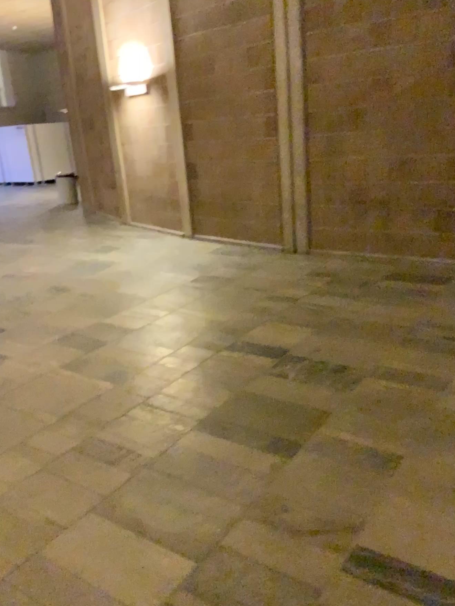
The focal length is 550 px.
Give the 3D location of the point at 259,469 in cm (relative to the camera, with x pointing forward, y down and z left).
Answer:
(255, 77, -15)

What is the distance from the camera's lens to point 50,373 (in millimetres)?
3701

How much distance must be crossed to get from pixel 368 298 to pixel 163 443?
2437 millimetres

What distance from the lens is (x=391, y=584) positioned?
1.88m

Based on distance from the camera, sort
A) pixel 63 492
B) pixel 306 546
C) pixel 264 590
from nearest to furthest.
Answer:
pixel 264 590, pixel 306 546, pixel 63 492

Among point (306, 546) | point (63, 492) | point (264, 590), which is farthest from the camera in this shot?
point (63, 492)

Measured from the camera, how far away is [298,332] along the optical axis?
4.05 metres

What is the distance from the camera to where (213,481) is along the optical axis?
8.17ft

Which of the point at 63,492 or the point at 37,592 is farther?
the point at 63,492

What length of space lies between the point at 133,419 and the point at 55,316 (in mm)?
2067

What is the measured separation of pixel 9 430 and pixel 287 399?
157cm

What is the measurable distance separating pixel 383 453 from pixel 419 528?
0.49 m

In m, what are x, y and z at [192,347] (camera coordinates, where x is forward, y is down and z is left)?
(3.93, 0.32, 0.25)

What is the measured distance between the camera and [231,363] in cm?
364

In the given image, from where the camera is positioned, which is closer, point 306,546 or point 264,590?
point 264,590

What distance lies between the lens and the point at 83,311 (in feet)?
15.9

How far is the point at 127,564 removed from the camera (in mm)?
2062

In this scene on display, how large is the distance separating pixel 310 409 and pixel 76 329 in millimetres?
2252

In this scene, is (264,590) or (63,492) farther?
(63,492)

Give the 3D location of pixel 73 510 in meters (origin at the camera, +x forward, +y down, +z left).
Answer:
(2.37, 0.89, 0.66)

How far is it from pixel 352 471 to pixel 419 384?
928 mm

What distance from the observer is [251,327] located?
4.22 m

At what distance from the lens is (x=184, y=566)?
2028 millimetres
